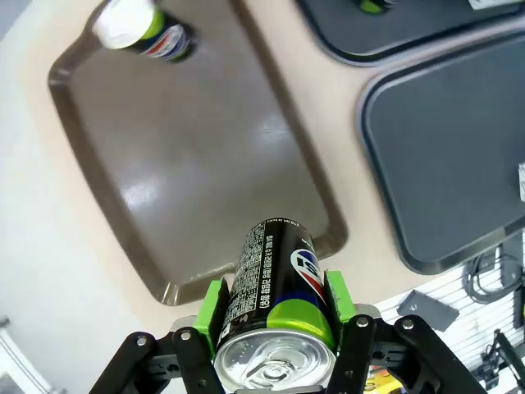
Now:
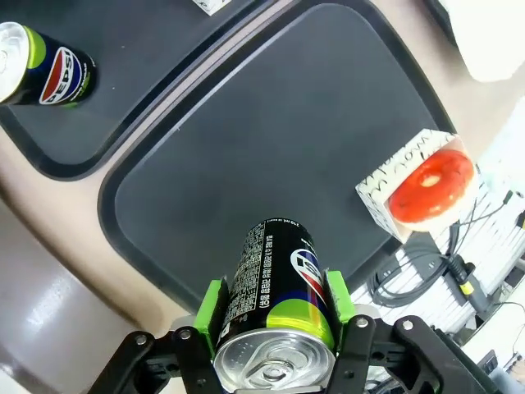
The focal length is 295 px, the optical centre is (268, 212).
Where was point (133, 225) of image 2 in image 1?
[376, 120]
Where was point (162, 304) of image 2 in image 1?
[361, 199]
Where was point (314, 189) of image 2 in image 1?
[498, 154]
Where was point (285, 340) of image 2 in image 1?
moved
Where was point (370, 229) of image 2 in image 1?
[516, 202]
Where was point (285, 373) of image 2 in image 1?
moved
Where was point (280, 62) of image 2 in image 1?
[502, 61]
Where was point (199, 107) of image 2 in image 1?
[453, 62]
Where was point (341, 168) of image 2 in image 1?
[515, 148]
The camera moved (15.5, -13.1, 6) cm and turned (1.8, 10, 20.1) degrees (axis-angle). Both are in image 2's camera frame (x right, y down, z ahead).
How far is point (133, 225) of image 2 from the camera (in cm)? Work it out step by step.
In image 1: (376, 120)
Lens distortion: too large to triangulate
Depth ≈ 26.4 cm
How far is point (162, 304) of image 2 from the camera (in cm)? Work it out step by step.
In image 1: (361, 199)
Lens distortion: too large to triangulate
Depth ≈ 29.6 cm
